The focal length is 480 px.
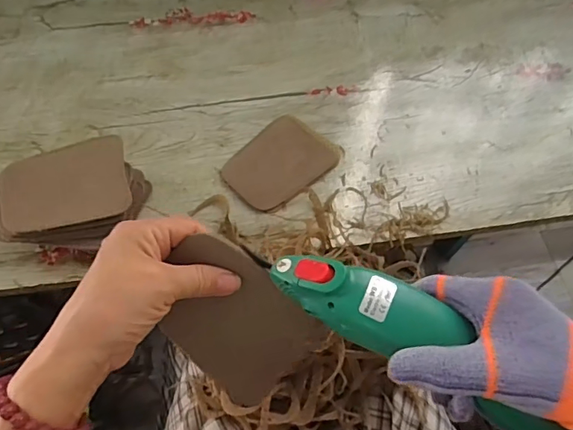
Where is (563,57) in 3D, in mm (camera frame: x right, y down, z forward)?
(391, -223, 690)

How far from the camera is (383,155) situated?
0.579 meters

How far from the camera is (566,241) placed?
1.156 metres

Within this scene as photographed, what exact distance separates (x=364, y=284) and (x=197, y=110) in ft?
1.266

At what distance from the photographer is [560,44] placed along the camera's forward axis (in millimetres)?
702

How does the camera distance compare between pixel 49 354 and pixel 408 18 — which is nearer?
pixel 49 354

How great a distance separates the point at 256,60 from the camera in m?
0.644

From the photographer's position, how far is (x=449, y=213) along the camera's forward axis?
0.545 metres

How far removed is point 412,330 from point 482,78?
0.495m

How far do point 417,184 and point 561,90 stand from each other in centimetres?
27.5

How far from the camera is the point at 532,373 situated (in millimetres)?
251

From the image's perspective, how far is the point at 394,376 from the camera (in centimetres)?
26.5

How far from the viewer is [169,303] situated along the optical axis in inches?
11.24

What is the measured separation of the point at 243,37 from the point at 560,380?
0.565 metres

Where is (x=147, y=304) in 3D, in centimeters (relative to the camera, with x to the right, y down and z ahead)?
(-7.9, 5.0, 27.2)

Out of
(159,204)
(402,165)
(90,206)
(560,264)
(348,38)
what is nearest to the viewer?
(90,206)

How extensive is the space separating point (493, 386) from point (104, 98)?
527 millimetres

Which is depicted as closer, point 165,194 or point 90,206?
point 90,206

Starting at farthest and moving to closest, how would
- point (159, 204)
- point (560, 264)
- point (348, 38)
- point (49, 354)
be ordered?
point (560, 264) → point (348, 38) → point (159, 204) → point (49, 354)

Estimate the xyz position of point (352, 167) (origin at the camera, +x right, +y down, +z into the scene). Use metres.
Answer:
(0.076, -0.055, 0.563)

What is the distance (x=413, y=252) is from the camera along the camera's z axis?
3.714ft

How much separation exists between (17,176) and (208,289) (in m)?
0.257

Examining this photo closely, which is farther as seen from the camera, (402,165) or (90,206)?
(402,165)
